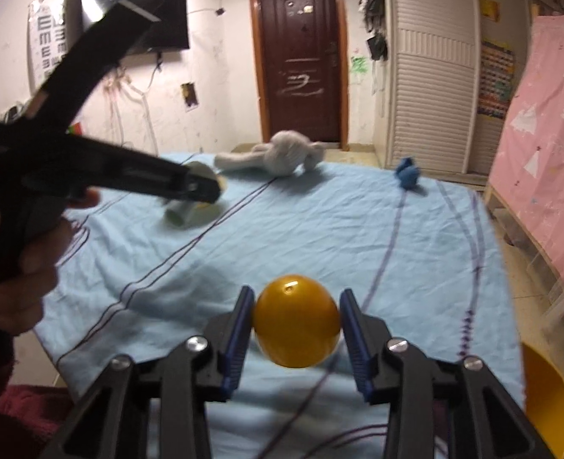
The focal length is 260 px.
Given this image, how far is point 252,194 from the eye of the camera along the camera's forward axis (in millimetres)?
311

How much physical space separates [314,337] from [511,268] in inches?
62.28

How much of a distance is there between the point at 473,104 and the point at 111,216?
2.306 metres

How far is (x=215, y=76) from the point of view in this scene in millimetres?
2029

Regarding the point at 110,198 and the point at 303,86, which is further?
the point at 303,86

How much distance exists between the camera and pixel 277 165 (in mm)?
320

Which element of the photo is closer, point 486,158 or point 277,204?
point 277,204

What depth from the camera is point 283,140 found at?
310mm

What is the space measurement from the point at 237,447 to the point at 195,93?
7.044 feet

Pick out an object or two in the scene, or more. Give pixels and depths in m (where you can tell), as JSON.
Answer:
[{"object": "yellow ball", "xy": [297, 322], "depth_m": 0.100}, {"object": "yellow bin", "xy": [546, 399]}, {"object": "cup", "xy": [180, 214]}]

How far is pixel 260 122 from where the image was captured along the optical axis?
255.9 cm

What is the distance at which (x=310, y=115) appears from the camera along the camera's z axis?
2490mm

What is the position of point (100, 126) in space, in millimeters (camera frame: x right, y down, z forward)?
(-868, -490, 951)

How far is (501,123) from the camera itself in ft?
4.893

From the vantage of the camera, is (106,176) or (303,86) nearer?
(106,176)

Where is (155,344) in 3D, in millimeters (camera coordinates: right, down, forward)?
(-86, 76, 148)

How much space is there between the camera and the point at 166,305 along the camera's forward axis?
17.3 centimetres

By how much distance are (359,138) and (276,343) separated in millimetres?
2697
